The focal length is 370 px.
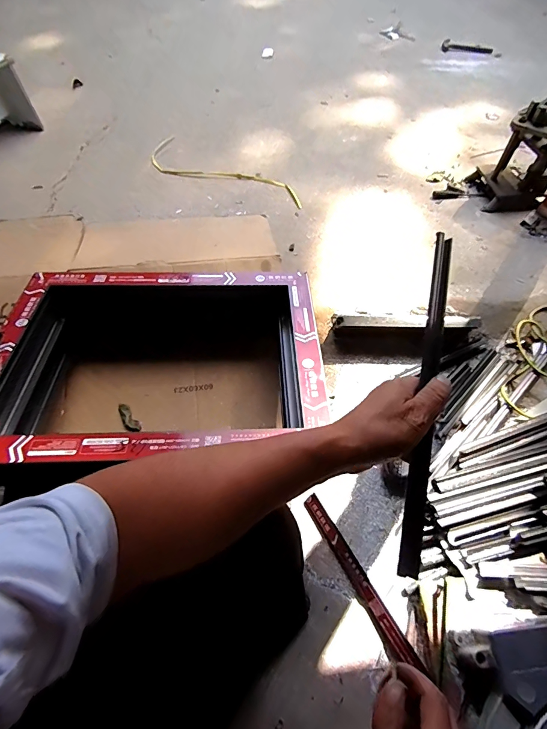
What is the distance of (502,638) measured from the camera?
0.614 meters

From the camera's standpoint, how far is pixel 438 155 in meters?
1.556

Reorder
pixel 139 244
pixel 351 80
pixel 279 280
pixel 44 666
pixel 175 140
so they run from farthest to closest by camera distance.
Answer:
pixel 351 80
pixel 175 140
pixel 139 244
pixel 279 280
pixel 44 666

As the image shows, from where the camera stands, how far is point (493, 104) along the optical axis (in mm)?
1864

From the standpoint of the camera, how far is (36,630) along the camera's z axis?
211 mm

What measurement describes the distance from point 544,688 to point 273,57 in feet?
9.424

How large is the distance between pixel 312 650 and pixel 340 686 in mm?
69

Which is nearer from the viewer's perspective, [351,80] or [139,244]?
[139,244]

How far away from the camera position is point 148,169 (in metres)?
1.433

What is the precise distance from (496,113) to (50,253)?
2.066 meters

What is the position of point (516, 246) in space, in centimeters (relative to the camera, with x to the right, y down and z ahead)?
(78.9, -38.3, 120.2)

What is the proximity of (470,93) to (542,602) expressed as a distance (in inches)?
90.68

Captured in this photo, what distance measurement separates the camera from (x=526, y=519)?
76.0 centimetres

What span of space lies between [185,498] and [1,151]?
1832 mm

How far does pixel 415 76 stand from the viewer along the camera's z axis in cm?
205.3

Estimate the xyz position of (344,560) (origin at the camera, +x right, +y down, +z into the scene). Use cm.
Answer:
(14.1, 39.3, 74.2)

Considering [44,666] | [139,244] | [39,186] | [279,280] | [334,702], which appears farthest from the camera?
[39,186]

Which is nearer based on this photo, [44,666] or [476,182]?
[44,666]

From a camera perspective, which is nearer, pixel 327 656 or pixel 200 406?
pixel 327 656

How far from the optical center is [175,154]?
151.7cm

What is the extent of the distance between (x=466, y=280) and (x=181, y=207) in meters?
0.950

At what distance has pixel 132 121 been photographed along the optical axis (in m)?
1.574

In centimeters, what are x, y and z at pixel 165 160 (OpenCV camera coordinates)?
(-43.6, -82.0, 148.9)
